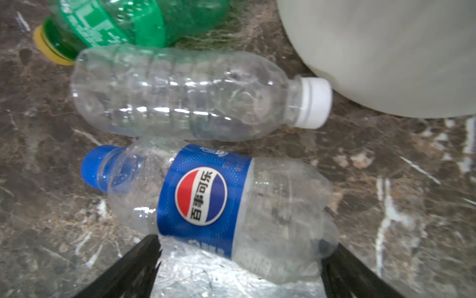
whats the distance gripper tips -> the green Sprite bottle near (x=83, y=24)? approx. 15.5 centimetres
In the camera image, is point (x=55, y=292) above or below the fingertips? below
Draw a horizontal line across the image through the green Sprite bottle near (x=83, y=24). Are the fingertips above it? no
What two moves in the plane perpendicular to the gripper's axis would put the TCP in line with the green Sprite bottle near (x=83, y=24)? left: 9.4 centimetres, then up: 10.5 centimetres
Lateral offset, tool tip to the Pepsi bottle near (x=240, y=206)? right: 0.2 centimetres
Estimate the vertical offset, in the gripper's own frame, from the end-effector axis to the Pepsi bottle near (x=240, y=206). up: 2.9 centimetres
